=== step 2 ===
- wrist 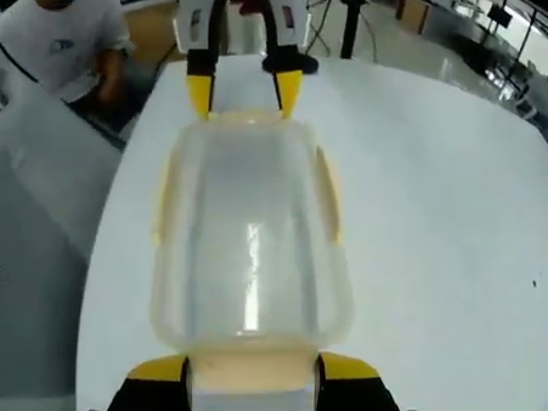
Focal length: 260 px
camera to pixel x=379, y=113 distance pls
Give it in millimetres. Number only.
372
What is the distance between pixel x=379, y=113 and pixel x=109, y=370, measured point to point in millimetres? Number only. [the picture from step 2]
483
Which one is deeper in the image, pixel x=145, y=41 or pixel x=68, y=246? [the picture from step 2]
pixel x=145, y=41
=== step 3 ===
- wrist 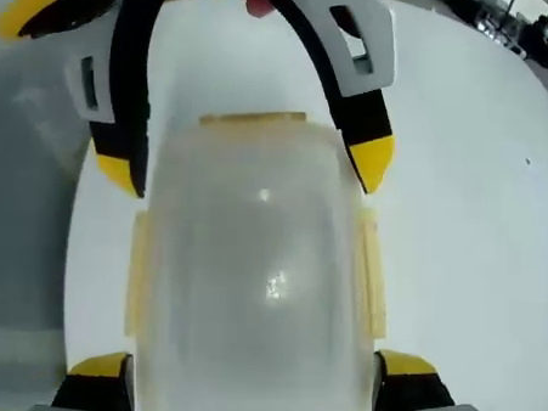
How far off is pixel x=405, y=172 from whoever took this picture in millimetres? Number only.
218
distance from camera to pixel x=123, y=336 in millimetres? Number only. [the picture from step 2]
182
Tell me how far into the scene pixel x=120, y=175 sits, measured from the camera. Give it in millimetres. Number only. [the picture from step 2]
281
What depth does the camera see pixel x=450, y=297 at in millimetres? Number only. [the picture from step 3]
171
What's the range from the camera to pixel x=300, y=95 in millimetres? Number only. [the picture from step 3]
253
